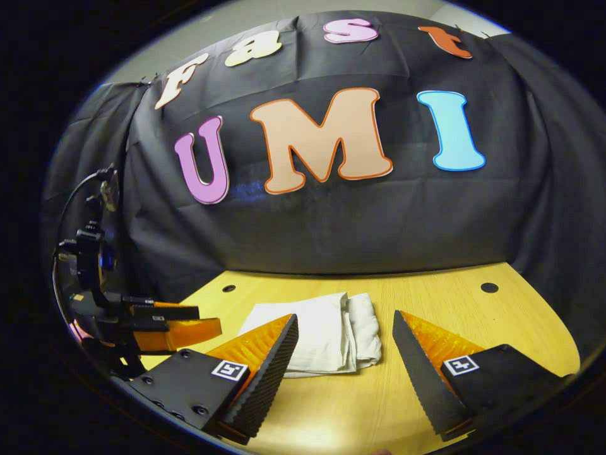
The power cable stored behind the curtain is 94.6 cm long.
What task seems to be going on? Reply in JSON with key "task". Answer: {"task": "handling or folding a cloth with grippers"}
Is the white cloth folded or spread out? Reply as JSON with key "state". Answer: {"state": "folded"}
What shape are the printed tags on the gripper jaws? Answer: The printed tags are square.
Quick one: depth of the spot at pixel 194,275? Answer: about 833 mm
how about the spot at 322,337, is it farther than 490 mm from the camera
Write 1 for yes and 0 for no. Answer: 0
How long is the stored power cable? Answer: The stored power cable is 94.6 cm long.
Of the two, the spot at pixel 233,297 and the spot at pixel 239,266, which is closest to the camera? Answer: the spot at pixel 233,297
